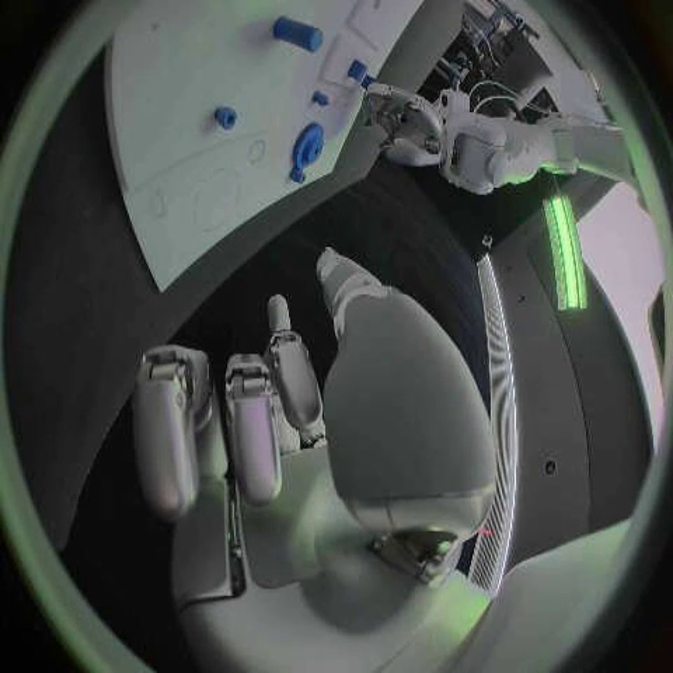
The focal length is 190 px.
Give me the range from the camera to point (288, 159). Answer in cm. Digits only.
22.1
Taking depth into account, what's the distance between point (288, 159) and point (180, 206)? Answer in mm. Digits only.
163
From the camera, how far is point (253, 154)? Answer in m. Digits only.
0.164
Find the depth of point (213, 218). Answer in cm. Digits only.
17.8
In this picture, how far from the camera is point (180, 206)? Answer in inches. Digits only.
4.9
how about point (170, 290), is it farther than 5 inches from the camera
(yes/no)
Yes
